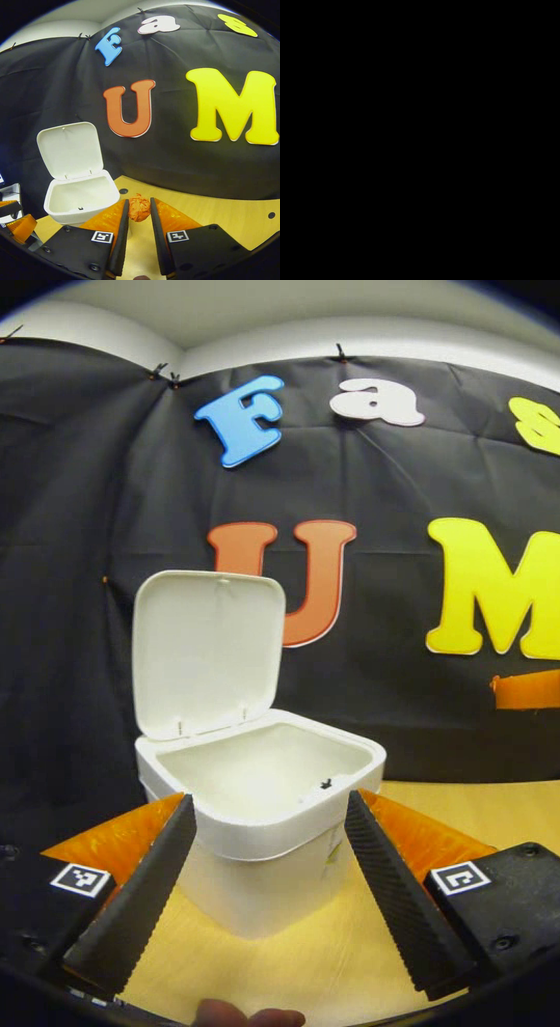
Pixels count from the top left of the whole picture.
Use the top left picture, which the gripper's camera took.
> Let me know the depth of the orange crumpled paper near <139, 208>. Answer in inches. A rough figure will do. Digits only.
5
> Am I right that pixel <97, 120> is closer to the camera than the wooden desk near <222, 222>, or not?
no
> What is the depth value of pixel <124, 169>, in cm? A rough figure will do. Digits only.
69
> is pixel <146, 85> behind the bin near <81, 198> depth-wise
yes
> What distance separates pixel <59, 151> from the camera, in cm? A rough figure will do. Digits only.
33
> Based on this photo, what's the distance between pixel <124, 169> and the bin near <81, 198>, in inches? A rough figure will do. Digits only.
13
